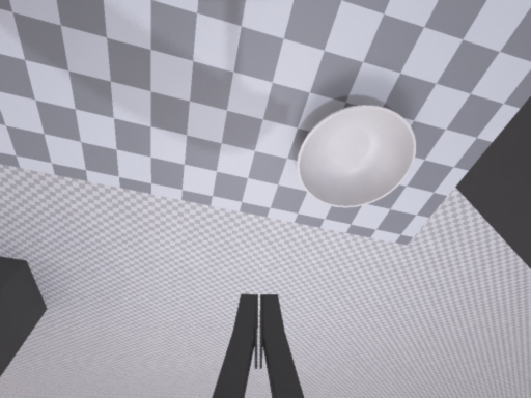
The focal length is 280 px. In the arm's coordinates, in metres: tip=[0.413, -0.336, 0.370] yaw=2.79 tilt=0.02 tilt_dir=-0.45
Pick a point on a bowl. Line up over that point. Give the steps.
Bowl: at (356, 155)
Where the gripper would land: (266, 92)
Gap right in the picture ≈ 0.135 m
Gap up in the picture ≈ -0.088 m
Picture right, in the arm's axes = (cos(yaw), sin(yaw)) = (cos(2.79), sin(2.79)) = (-0.939, 0.344)
Picture up, in the arm's axes = (-sin(yaw), cos(yaw)) = (-0.344, -0.939)
Move = gap right * picture right + gap up * picture up = 0.135 * (-0.939, 0.344) + (-0.088) * (-0.344, -0.939) = (-0.096, 0.129) m
New position = tip + move = (0.413, -0.336) + (-0.096, 0.129) = (0.317, -0.207) m
Length of the move = sqrt((-0.096)^2 + 0.129^2) = 0.161 m
Lined up already (within 0.02 m)? 0.161 >= 0.02, so no
